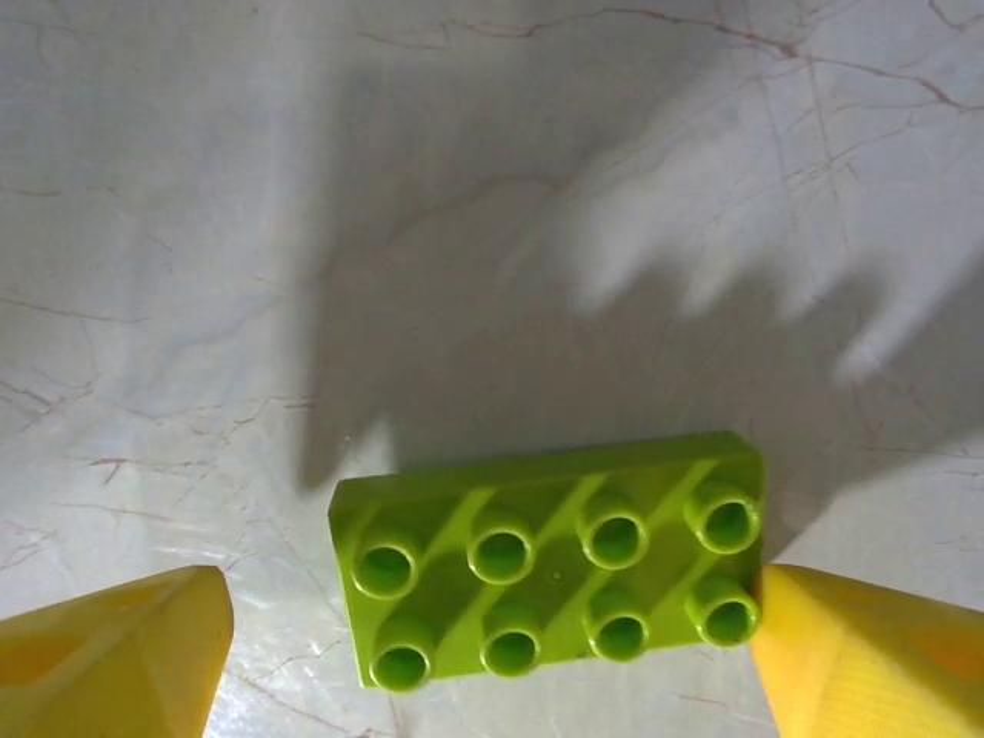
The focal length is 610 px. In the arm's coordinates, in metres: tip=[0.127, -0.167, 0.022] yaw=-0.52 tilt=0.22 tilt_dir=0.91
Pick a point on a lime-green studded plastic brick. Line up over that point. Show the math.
Lime-green studded plastic brick: at (503, 568)
Where the gripper would land: (488, 599)
Error right in the picture ≈ 0.002 m
Error up in the picture ≈ 0.009 m
Picture right, in the arm's axes = (cos(yaw), sin(yaw)) = (cos(-0.52), sin(-0.52)) = (0.868, -0.497)
Picture up, in the arm's axes = (-sin(yaw), cos(yaw)) = (0.497, 0.868)
Move = error right × picture right + error up × picture up = 0.002 × (0.868, -0.497) + 0.009 × (0.497, 0.868) = (0.006, 0.007) m
Target = tip + move = (0.127, -0.167) + (0.006, 0.007) = (0.133, -0.160) m
Distance to move = √(0.006² + 0.007²) = 0.009 m
Already lined up (within 0.02 m)? 0.009 < 0.02, so yes
